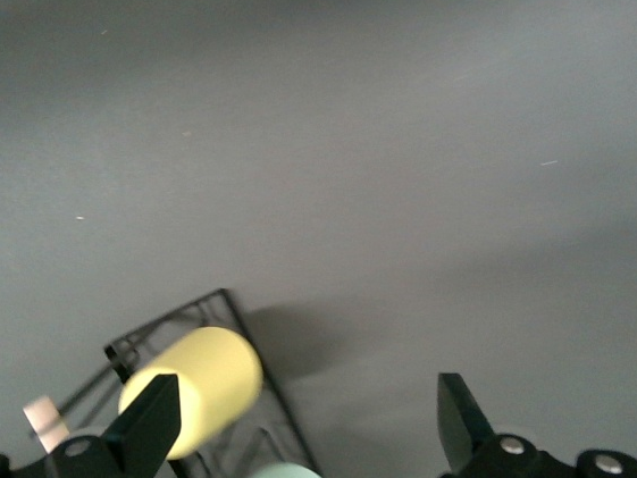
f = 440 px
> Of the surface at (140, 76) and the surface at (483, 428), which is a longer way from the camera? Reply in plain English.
It's the surface at (140, 76).
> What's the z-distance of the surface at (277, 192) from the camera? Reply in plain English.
Roughly 0.402 m from the viewpoint.
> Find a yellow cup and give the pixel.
(197, 386)
